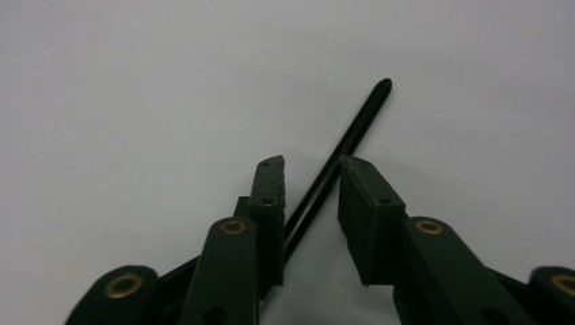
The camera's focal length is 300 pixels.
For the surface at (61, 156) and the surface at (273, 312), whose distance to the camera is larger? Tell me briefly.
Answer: The farther one is the surface at (61, 156).
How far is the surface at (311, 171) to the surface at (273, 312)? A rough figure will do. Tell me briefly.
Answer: I get 5 centimeters.
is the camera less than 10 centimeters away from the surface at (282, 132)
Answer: no
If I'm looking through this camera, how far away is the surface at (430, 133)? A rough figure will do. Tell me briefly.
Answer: Estimated at 12 centimeters.
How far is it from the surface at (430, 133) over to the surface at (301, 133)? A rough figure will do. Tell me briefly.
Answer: It's about 5 centimeters.
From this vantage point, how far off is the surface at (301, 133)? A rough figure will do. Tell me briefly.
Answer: It's 12 centimeters away.
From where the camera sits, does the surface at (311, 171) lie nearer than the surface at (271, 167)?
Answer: no
